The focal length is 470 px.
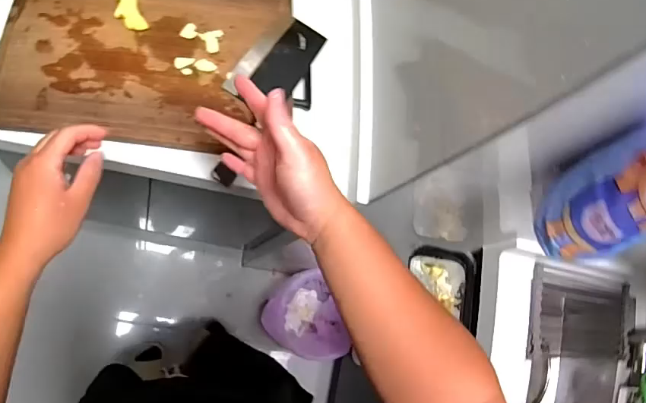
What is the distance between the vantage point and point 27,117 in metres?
0.521

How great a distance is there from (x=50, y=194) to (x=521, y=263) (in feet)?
2.445

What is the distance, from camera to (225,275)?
1.344 metres

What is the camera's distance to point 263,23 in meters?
0.677

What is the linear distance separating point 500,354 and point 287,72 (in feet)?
1.873

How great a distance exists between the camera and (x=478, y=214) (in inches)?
33.62

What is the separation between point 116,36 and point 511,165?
0.681 m

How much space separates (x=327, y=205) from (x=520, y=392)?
23.96 inches

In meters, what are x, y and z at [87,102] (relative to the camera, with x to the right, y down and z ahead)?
(-0.306, -0.135, 0.552)

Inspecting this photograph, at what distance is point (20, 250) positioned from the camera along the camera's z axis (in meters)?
0.296

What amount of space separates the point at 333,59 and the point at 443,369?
51.5 centimetres

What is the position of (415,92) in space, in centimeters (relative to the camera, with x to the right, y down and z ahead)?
(15.9, -17.7, 75.3)

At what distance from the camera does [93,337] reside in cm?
105.0

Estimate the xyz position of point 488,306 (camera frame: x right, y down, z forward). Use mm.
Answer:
(298, 175, 772)

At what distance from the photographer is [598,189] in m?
0.347

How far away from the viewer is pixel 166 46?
0.609m

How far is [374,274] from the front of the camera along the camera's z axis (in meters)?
0.367
